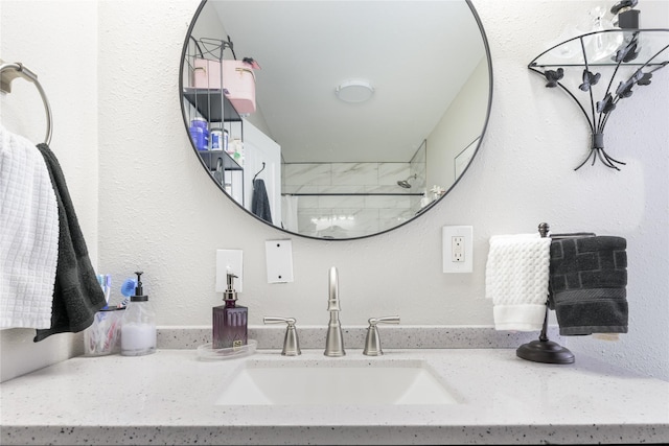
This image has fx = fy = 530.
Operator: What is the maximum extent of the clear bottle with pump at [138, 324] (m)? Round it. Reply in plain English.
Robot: Roughly 0.2 m.
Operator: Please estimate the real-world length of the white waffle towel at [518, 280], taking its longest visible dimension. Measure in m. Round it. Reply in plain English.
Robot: It comes to about 0.2 m.
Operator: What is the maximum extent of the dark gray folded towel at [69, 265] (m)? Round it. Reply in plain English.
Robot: My estimate is 0.4 m.
